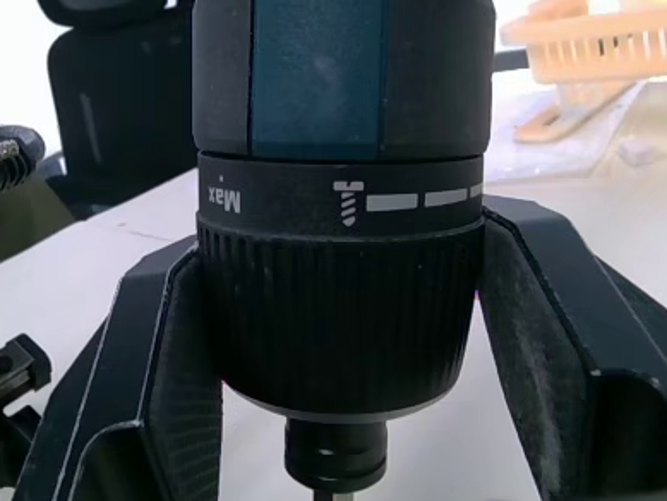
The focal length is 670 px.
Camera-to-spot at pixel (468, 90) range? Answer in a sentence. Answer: That's 7.6 centimeters.
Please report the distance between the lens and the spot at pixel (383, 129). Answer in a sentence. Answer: It's 7.2 centimeters away.
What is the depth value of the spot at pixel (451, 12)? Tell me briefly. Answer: Depth: 7.2 centimeters.
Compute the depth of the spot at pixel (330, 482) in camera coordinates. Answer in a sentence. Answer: I'd say 9.3 centimeters.
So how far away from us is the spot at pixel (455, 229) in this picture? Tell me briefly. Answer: 8.1 centimeters or so.
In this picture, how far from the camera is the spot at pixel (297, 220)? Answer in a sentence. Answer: It's roughly 7.5 centimeters from the lens.
